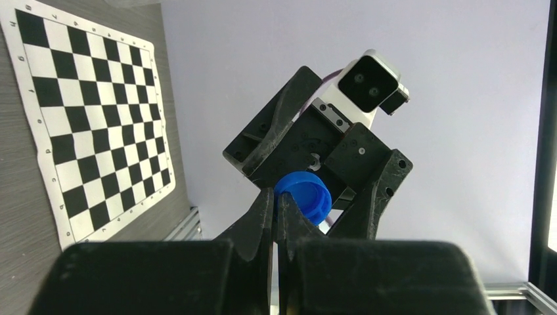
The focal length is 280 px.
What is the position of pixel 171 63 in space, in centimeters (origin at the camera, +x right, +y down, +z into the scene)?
(-27.4, -24.2, 72.5)

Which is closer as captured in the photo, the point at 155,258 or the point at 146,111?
the point at 155,258

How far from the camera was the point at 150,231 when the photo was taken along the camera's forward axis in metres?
0.57

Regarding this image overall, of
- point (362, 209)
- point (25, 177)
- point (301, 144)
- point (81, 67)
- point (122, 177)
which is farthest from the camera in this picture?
point (122, 177)

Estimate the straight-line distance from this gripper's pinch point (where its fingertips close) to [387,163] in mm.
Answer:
122

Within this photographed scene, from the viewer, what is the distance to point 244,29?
703 mm

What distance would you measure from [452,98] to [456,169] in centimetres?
18.4

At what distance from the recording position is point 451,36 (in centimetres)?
67.6

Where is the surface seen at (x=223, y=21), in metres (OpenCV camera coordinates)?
(-0.136, -0.339, 0.703)

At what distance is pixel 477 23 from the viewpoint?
0.67 metres

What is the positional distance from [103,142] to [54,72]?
12.1 cm

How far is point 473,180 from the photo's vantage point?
2.420ft

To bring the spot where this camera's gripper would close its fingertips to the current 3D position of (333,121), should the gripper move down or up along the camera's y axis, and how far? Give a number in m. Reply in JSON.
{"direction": "up", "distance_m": 0.051}

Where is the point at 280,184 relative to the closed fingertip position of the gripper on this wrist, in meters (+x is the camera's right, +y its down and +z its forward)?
(0.004, -0.005, -0.009)

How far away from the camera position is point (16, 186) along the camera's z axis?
12.28 inches

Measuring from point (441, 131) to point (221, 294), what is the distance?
81.1 centimetres

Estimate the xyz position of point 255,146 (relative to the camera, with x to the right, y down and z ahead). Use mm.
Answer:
(-18, -9, 223)

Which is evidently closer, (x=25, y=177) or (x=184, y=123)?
(x=25, y=177)

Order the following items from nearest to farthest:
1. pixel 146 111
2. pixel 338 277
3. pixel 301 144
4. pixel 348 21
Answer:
1. pixel 338 277
2. pixel 301 144
3. pixel 146 111
4. pixel 348 21

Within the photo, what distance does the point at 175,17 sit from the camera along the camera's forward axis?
0.70 meters

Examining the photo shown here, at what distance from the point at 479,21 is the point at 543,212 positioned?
0.61 metres

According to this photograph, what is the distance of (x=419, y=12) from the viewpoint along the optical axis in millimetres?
671

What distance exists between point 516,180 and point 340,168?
0.75 meters

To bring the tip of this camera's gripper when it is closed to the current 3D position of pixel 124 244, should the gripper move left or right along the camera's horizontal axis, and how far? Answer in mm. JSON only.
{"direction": "left", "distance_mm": 16}

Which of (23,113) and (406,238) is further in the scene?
(406,238)

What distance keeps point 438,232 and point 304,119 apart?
711 mm

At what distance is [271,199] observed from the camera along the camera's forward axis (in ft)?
0.40
